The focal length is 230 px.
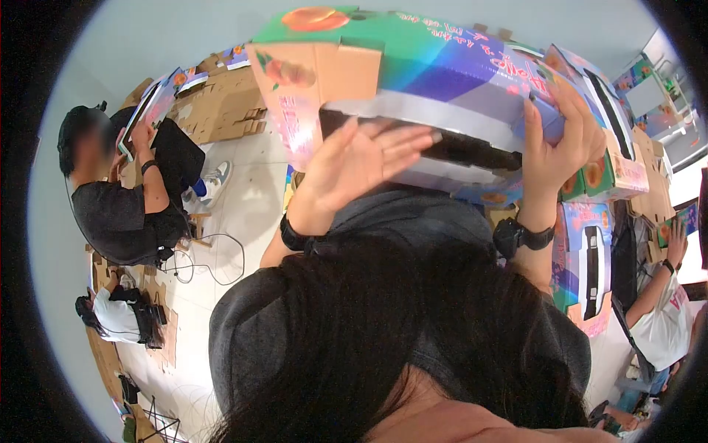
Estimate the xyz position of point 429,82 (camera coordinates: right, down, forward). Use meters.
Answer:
(0.051, -0.121, 0.169)

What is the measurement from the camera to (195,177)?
0.851 m

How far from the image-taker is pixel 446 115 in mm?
209

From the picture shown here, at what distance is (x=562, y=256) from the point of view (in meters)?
0.423

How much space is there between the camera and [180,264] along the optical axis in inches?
36.12

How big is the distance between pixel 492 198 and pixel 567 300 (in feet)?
1.256

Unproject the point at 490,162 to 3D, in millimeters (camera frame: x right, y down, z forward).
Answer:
(164, -78, 278)

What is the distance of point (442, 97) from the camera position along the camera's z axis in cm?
18.6

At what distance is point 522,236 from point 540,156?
5.10 inches

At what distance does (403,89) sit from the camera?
7.24 inches

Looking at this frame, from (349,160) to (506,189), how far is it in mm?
254

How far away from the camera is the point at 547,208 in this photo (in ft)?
0.737

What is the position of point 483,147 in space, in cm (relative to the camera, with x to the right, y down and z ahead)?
(14.4, -9.3, 25.8)

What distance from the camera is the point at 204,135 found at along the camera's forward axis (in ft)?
3.499

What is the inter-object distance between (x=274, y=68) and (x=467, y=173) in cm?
27.9

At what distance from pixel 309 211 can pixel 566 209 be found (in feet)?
1.954

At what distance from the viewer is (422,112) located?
0.211m
